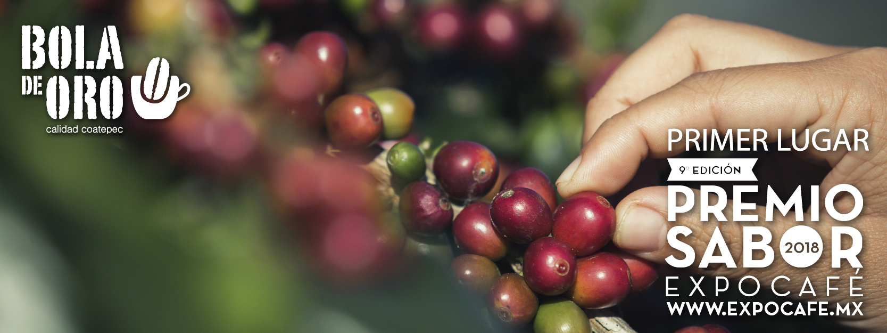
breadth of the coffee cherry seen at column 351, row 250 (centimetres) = 1.5
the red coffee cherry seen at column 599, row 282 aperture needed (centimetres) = 1.5
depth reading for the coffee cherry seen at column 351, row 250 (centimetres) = 10.1
